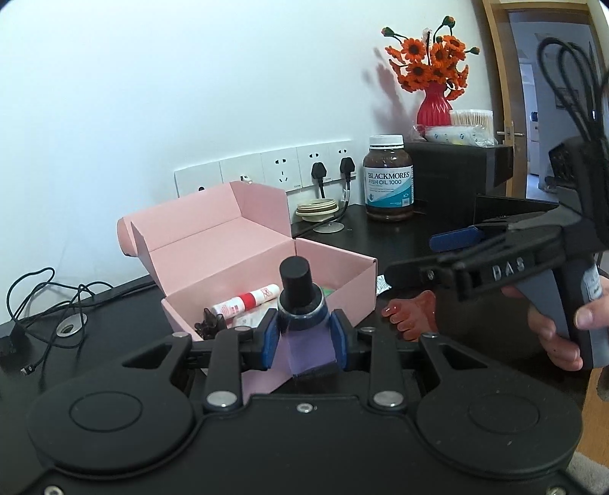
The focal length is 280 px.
1. Compared with the surface at x=285, y=104, is the surface at x=204, y=353 closer to the camera? Write 1 for yes and 0 for no.
1
2. dist the surface at x=204, y=353 to the surface at x=285, y=104? Reply in plain English.
The vector from the surface at x=204, y=353 to the surface at x=285, y=104 has a length of 560 mm.
3. Am I right that the surface at x=121, y=50 is closer to the camera than the surface at x=321, y=15, or not? Write 1 for yes and 0 for no.
1
